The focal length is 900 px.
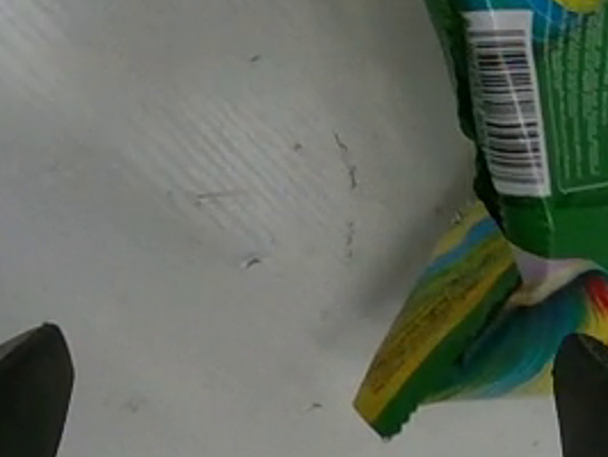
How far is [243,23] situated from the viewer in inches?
8.09

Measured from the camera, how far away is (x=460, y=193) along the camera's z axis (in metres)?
0.23

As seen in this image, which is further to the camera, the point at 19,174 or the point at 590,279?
the point at 19,174

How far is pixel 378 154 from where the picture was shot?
22.3cm

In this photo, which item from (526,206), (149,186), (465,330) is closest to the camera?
(526,206)

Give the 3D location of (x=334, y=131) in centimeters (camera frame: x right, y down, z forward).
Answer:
(0.8, -2.4, 21.9)

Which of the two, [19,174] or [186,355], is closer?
[19,174]

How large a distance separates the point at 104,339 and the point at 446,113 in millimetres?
108

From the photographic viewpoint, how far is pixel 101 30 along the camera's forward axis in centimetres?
20.4

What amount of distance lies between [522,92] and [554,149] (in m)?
0.01

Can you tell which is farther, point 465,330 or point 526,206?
point 465,330

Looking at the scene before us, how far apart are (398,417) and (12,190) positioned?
10.7cm

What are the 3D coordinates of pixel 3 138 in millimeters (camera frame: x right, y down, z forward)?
(-70, -21, 213)

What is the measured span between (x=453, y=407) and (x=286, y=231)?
7.8 centimetres

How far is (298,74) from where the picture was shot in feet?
0.69

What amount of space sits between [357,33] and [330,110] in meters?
0.02

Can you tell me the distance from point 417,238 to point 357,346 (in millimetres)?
36

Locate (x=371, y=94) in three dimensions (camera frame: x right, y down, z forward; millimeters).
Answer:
(16, -32, 216)

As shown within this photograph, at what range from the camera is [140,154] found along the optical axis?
0.22 metres

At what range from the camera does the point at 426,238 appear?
0.23 m

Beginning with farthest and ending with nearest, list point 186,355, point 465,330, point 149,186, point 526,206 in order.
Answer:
point 186,355 > point 149,186 > point 465,330 > point 526,206

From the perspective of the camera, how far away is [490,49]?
0.554 feet

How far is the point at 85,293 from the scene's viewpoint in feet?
0.77
